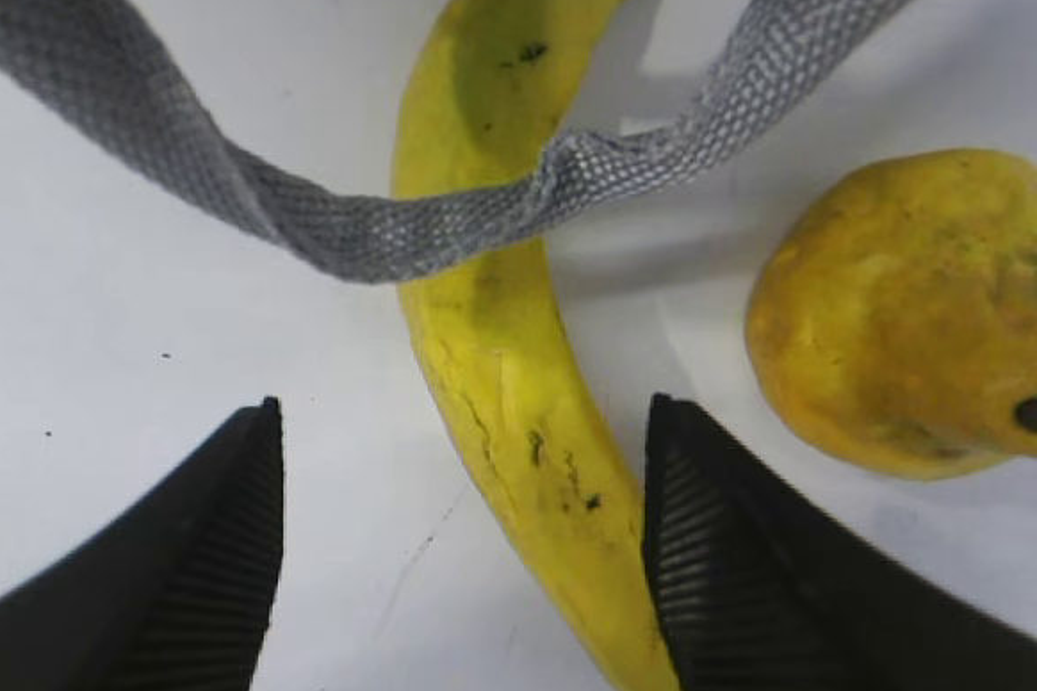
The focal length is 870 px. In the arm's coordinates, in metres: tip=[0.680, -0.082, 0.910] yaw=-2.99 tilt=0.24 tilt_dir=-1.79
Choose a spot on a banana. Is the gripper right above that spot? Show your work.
Banana: pixel (501, 308)
Spot straight below the gripper: (430, 341)
Gap right in the picture: about 0.014 m
Gap up in the picture: about 0.007 m
Picture right, in the arm's axes = (cos(yaw), sin(yaw)) = (cos(-2.99), sin(-2.99)) = (-0.989, -0.151)
Picture up, in the arm's axes = (-sin(yaw), cos(yaw)) = (0.151, -0.989)
Move = gap right * picture right + gap up * picture up = 0.014 * (-0.989, -0.151) + 0.007 * (0.151, -0.989) = (-0.013, -0.009) m
Goal = tip + move = (0.680, -0.082) + (-0.013, -0.009) = (0.667, -0.091) m
Length of the move = sqrt((-0.013)^2 + (-0.009)^2) = 0.016 m
Lined up (within 0.02 m)? 0.016 < 0.02, so yes
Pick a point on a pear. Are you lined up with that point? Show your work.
Pear: pixel (895, 308)
Spot straight below the gripper: (430, 341)
Gap right in the picture: about 0.084 m
Gap up in the picture: about 0.011 m
Picture right, in the arm's axes = (cos(yaw), sin(yaw)) = (cos(-2.99), sin(-2.99)) = (-0.989, -0.151)
Picture up, in the arm's axes = (-sin(yaw), cos(yaw)) = (0.151, -0.989)
Move = gap right * picture right + gap up * picture up = 0.084 * (-0.989, -0.151) + 0.011 * (0.151, -0.989) = (-0.081, -0.024) m
Goal = tip + move = (0.680, -0.082) + (-0.081, -0.024) = (0.599, -0.106) m
Length of the move = sqrt((-0.081)^2 + (-0.024)^2) = 0.084 m
Lined up (within 0.02 m)? 0.084 >= 0.02, so no
